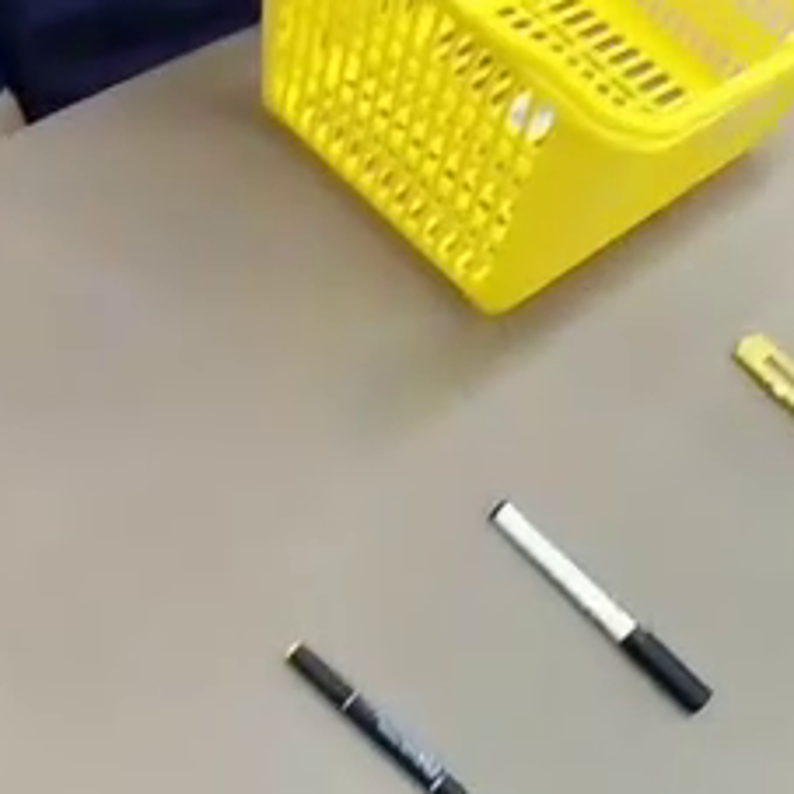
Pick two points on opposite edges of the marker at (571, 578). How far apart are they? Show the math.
Actual span ≈ 13.7 cm
Edge pixels: (497, 506), (703, 705)
Span in the image = √((703 − 497)² + (705 − 506)²) = 286 px
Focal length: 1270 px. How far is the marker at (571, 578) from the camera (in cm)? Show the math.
Depth = focal length × actual span / span in the image = 1270 × 13.7 / 286 = 60.8 cm
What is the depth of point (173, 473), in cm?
56.3
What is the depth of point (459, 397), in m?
0.631
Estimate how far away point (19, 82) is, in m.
0.788
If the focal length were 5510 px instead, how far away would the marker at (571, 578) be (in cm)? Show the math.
Depth = focal length × actual span / span in the image = 5510 × 13.7 / 286 = 263.9 cm
